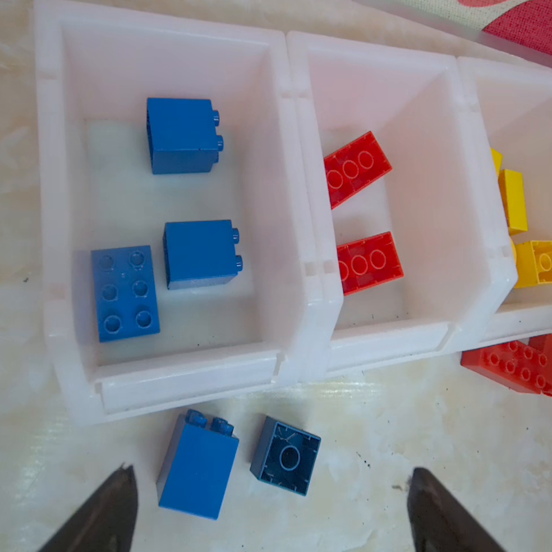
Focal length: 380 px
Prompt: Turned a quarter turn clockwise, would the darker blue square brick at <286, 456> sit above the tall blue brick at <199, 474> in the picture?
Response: no

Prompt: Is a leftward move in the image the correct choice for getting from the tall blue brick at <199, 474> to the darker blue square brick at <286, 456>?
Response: no

